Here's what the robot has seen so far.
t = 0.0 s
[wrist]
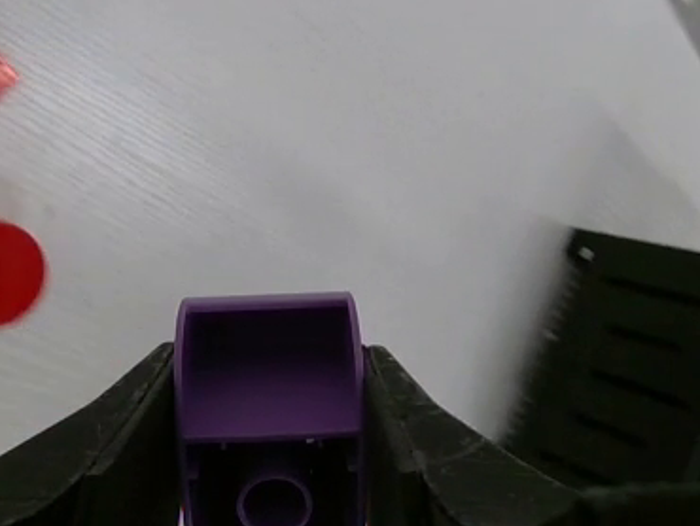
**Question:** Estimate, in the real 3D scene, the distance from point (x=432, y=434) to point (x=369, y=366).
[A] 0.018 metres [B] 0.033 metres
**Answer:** B

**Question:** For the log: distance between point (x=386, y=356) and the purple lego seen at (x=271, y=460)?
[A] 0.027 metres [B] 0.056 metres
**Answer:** A

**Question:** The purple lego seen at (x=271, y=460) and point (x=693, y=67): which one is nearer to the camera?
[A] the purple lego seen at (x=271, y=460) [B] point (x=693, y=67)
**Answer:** A

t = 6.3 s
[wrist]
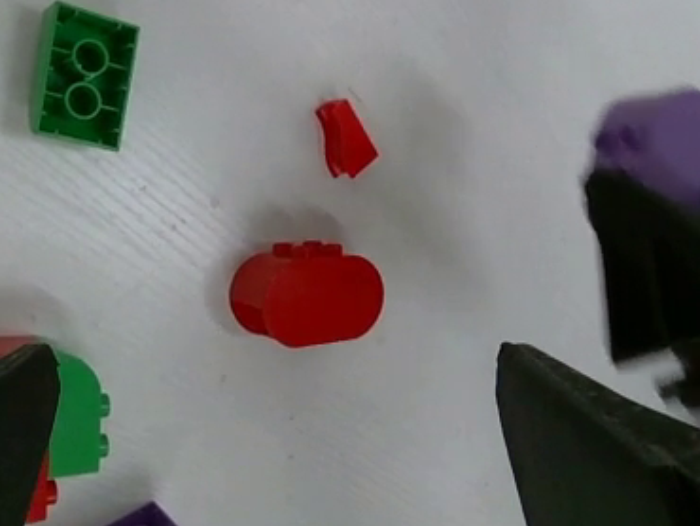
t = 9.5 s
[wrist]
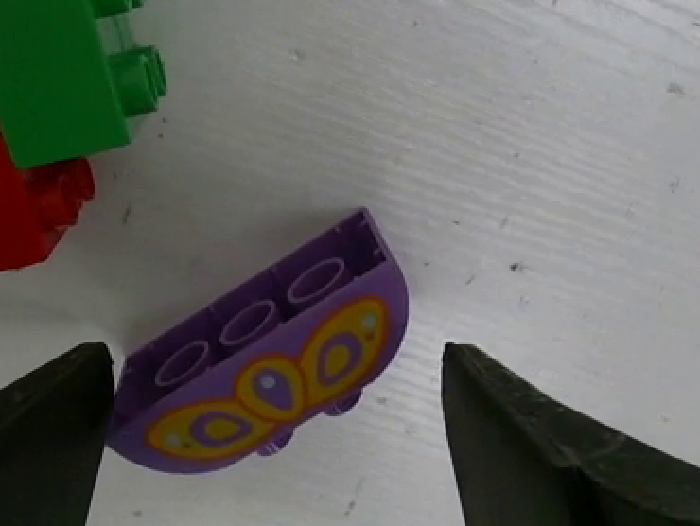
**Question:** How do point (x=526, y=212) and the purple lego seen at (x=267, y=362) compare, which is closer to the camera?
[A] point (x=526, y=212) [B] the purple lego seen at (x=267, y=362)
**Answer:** B

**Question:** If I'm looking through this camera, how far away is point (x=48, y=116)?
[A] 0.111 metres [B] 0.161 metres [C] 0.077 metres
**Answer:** A

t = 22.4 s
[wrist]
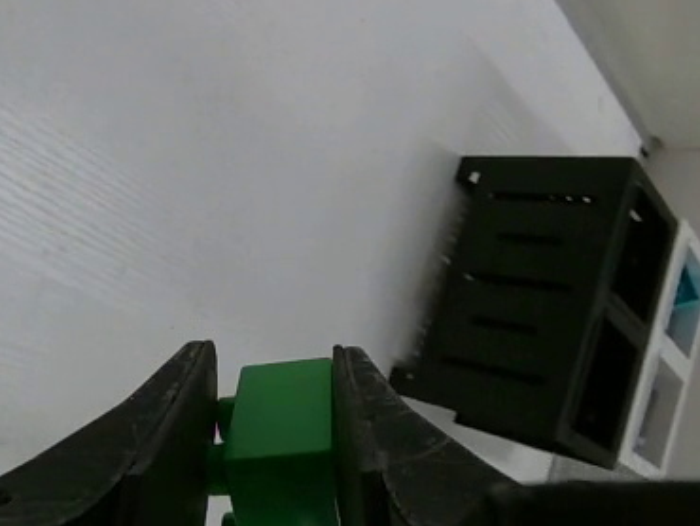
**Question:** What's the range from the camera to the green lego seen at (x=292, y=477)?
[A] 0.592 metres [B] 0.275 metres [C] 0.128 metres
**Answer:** C

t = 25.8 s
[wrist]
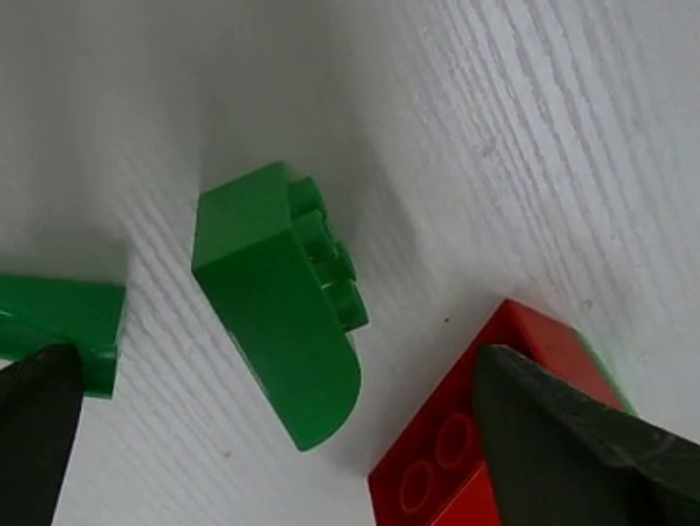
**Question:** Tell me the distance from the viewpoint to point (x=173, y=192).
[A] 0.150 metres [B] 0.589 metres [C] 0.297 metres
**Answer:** A

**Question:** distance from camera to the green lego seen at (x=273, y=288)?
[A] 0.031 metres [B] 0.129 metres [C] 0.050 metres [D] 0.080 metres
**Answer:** B

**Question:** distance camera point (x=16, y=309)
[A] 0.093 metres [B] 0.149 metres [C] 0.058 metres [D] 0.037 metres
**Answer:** B

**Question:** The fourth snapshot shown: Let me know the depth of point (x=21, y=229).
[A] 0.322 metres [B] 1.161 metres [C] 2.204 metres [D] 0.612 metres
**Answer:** A

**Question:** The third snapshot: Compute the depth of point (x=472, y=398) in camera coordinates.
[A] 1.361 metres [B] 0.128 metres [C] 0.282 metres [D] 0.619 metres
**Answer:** B

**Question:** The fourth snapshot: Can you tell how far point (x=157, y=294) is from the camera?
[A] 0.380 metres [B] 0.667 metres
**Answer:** A

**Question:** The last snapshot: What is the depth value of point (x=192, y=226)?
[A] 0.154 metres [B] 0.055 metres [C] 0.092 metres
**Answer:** A

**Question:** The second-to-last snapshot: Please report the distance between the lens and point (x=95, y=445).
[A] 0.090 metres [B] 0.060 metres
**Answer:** A

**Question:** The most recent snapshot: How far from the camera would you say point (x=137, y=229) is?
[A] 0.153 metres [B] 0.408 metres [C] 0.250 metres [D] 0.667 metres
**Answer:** A

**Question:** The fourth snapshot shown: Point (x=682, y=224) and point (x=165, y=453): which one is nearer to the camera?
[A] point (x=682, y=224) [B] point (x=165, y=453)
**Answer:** B

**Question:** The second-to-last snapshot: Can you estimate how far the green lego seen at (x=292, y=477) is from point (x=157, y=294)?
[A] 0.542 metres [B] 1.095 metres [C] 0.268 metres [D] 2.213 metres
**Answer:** C

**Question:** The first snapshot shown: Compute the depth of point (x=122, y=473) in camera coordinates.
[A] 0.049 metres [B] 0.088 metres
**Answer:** B

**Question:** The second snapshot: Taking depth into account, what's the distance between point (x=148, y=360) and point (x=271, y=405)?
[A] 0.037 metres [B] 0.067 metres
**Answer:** B

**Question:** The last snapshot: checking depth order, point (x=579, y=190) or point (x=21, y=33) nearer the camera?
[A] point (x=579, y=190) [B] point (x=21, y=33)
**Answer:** B

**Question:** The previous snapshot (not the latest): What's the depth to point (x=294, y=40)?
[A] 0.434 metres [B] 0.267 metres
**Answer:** A

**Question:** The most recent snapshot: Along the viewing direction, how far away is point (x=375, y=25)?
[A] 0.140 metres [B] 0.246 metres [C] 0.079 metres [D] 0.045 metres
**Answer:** A

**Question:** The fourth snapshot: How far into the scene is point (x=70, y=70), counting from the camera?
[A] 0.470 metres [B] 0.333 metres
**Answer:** B

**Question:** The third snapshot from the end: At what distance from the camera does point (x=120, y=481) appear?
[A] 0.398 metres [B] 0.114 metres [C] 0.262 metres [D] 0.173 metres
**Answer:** D

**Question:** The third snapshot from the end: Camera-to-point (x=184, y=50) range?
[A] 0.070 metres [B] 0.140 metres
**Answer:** B

